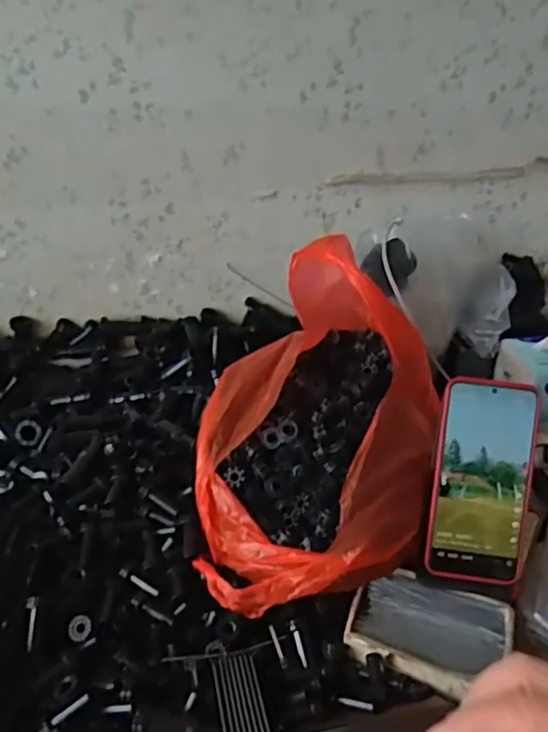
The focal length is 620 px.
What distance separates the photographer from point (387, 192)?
77.9 cm

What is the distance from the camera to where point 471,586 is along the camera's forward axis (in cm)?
49.2

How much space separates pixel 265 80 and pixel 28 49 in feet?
0.742

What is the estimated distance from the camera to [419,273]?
0.717 m

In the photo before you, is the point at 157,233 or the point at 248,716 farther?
the point at 157,233

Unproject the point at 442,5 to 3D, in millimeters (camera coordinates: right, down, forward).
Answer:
(178, -373, 685)

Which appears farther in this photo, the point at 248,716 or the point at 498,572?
the point at 498,572

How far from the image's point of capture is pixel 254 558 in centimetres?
48.2

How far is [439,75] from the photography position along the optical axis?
0.720 m

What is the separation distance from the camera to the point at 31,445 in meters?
0.616

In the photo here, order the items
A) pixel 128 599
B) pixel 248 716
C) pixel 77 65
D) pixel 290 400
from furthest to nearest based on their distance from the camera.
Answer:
pixel 77 65, pixel 290 400, pixel 128 599, pixel 248 716

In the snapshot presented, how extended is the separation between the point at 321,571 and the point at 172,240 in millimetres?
446

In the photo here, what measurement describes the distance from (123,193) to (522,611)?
584 millimetres

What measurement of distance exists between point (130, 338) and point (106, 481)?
0.909ft

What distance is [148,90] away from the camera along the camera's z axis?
670 mm

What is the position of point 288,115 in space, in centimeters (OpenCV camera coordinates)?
(1.8, -26.7, 70.5)

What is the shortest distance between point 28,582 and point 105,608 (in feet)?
0.194

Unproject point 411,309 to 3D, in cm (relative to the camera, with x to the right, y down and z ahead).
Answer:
(16.2, -6.5, 73.2)

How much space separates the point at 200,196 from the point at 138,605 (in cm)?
45.8

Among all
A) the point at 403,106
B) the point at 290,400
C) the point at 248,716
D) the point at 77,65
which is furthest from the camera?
the point at 403,106

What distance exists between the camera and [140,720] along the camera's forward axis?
0.412 m

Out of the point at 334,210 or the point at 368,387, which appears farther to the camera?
the point at 334,210

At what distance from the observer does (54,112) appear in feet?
2.160
